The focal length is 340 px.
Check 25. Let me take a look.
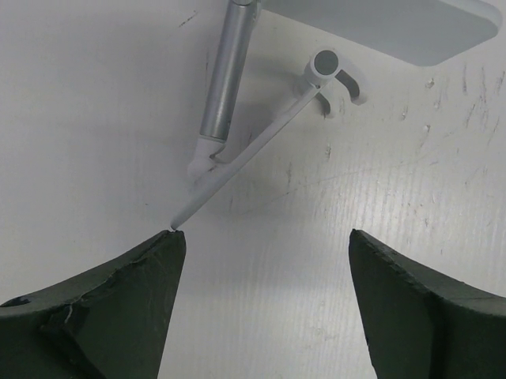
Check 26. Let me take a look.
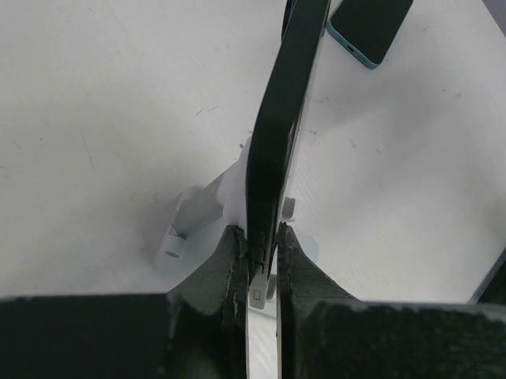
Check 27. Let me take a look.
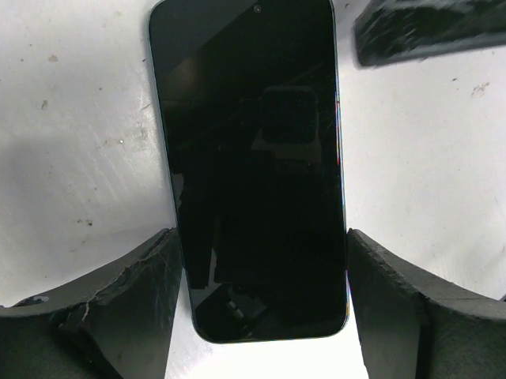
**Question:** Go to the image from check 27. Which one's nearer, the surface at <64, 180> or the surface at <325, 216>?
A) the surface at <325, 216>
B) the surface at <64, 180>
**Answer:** B

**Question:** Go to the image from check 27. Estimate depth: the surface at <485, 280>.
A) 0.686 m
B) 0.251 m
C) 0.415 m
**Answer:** B

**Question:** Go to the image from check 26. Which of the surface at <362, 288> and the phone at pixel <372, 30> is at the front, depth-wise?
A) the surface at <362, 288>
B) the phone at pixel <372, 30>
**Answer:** A

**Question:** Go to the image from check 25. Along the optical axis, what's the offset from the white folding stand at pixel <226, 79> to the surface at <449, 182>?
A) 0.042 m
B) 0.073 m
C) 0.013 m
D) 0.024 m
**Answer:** A

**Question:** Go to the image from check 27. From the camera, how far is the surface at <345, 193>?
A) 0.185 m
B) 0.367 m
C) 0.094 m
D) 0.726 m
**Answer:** A

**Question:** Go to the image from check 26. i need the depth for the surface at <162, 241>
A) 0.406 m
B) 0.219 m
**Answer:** B

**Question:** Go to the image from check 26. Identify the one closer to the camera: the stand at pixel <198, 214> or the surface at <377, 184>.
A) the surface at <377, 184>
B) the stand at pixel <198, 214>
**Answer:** B

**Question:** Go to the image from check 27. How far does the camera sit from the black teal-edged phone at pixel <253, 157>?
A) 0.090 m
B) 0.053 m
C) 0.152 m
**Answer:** C

